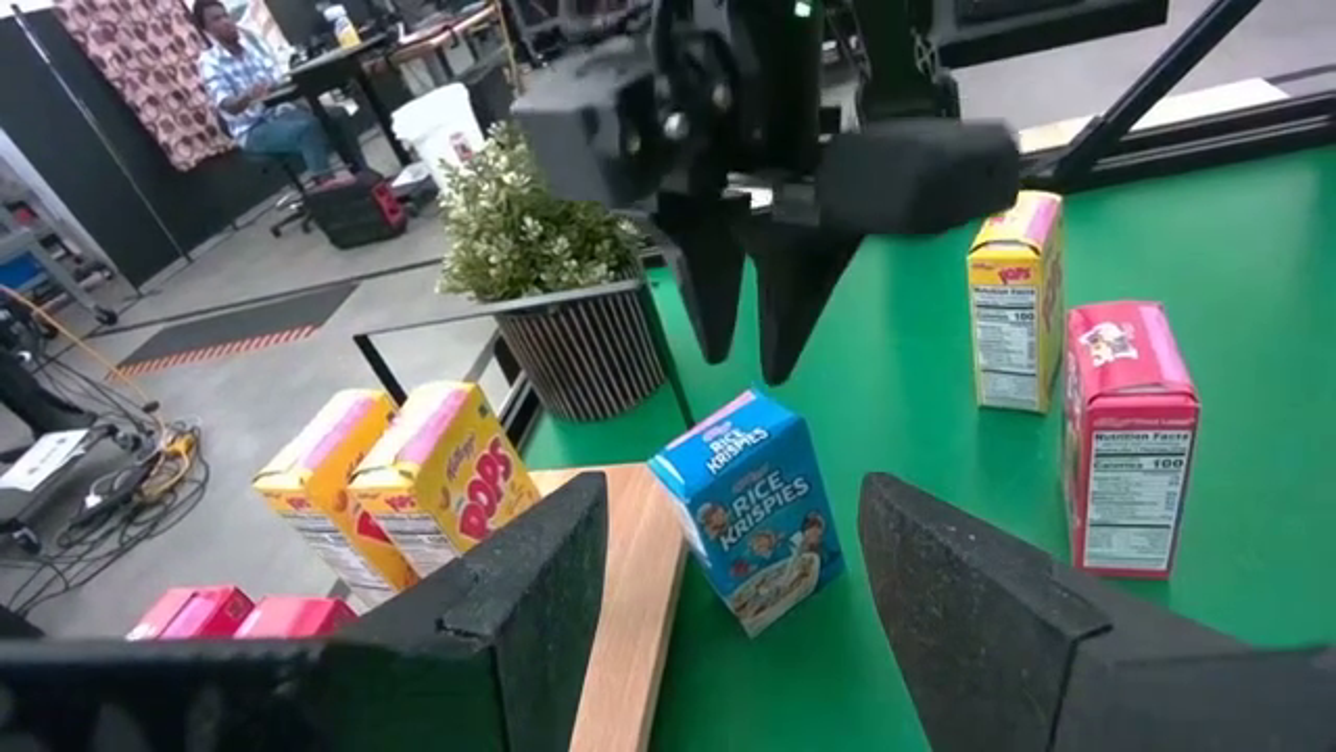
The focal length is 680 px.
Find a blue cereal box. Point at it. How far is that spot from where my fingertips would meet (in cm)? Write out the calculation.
Where the fingertips would meet: at (736, 500), depth ≈ 11.0 cm
Blue cereal box: at (754, 512), depth ≈ 33.9 cm
Ahead = object depth - fingertip depth = 33.9 - 11.0 = 22.9 cm
Right of the fingertips ≈ 3.0 cm
Down from the fingertips ≈ 4.6 cm
Distance = √(ahead² + right² + down²) = √(22.9² + 3.0² + 4.6²) = 23.5 cm
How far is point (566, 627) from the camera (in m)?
0.080
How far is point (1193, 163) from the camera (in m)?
0.606
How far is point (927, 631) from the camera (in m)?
0.083
